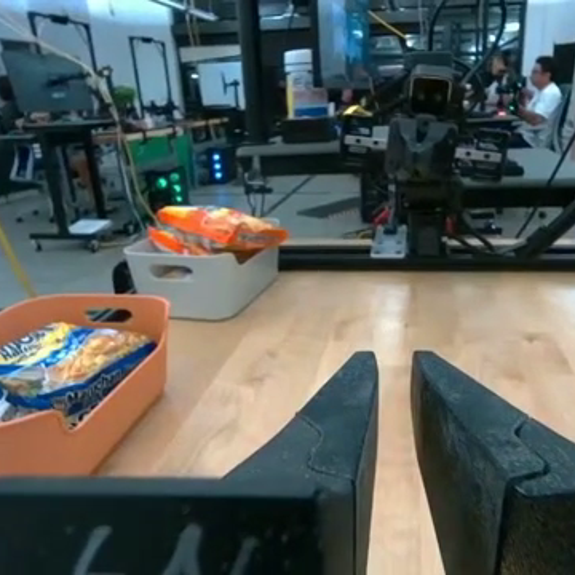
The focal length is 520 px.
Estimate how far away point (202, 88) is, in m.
5.283
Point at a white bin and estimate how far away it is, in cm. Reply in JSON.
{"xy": [210, 286], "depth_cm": 59.2}
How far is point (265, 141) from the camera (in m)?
1.183
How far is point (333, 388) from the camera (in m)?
0.086
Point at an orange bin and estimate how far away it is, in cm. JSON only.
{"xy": [32, 444], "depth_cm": 29.6}
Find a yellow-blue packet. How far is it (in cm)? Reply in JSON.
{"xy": [53, 369], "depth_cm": 36.8}
